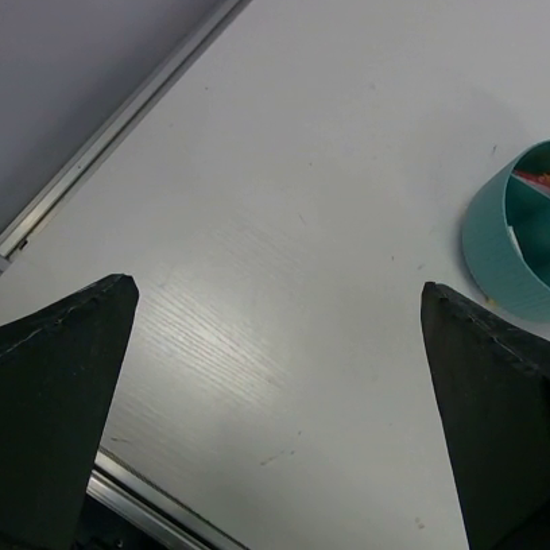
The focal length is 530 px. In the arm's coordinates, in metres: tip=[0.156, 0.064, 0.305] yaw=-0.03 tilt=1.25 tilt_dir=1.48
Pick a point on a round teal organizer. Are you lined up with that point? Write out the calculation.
Round teal organizer: at (522, 278)
Where the gripper would land if lowered straight down: (217, 380)
Gap right in the image ≈ 0.227 m
Gap up in the image ≈ 0.076 m
Image right, in the arm's axes = (cos(yaw), sin(yaw)) = (cos(-0.03), sin(-0.03)) = (1.000, -0.030)
Image up, in the arm's axes = (-sin(yaw), cos(yaw)) = (0.030, 1.000)
Move = gap right × image right + gap up × image up = 0.227 × (1.000, -0.030) + 0.076 × (0.030, 1.000) = (0.229, 0.069) m
Goal = tip + move = (0.156, 0.064) + (0.229, 0.069) = (0.385, 0.133) m
Length of the move = √(0.229² + 0.069²) = 0.239 m
Lined up (within 0.02 m)? 0.239 ≥ 0.02, so no
